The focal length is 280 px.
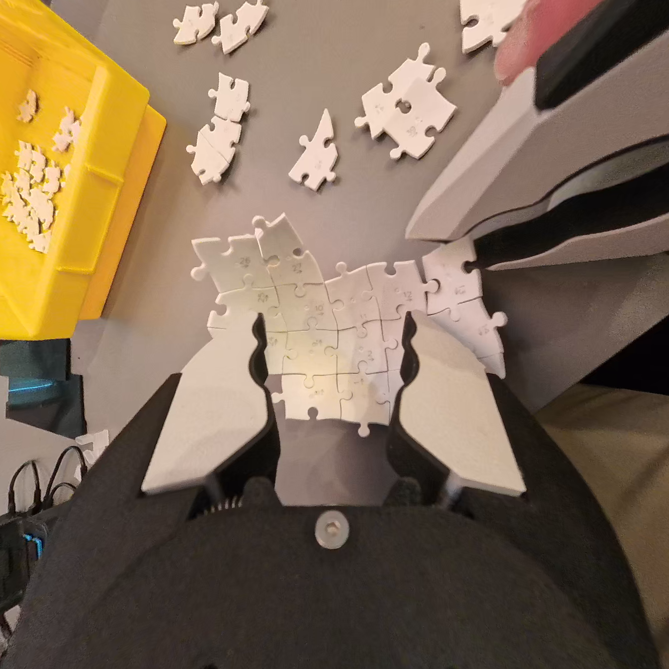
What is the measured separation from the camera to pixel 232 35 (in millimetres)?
190

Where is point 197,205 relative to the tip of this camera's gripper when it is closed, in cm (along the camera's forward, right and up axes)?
(6.9, -10.4, 8.7)

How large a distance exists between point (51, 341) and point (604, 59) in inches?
18.58

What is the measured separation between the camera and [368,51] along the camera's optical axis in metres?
0.15

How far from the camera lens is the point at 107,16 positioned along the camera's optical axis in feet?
0.84

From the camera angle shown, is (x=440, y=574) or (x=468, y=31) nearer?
(x=440, y=574)

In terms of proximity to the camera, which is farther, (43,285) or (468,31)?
(43,285)

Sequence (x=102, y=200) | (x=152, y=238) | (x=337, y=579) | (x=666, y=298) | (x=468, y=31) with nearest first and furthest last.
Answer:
(x=337, y=579), (x=666, y=298), (x=468, y=31), (x=102, y=200), (x=152, y=238)

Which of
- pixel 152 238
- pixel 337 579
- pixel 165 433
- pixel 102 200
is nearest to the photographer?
pixel 337 579

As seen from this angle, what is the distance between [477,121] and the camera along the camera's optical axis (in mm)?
133

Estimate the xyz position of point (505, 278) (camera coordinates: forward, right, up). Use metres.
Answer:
(0.129, 0.079, 0.026)

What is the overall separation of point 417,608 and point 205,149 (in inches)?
10.11

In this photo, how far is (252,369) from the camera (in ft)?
0.30

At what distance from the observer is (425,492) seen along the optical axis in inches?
2.67

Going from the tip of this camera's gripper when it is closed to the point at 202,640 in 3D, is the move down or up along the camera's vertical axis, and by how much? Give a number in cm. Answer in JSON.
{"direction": "down", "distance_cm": 5.1}

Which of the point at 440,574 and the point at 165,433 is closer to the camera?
the point at 440,574

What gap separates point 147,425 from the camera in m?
0.07

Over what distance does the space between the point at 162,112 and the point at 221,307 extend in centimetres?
17.1

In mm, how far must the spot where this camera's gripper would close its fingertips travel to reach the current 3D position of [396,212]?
65

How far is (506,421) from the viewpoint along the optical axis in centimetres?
7.3

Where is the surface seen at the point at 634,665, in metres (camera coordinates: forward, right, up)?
(0.039, 0.041, -0.046)

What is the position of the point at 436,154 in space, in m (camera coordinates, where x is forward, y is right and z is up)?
(0.141, 0.051, 0.090)

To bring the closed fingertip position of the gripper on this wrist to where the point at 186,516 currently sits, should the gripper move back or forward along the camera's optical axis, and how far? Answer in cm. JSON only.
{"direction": "back", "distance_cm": 8.9}

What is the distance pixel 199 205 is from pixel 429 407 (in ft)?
0.72

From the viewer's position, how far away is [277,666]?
0.04 meters

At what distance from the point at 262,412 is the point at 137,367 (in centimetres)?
23.3

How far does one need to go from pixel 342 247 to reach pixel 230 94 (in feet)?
0.46
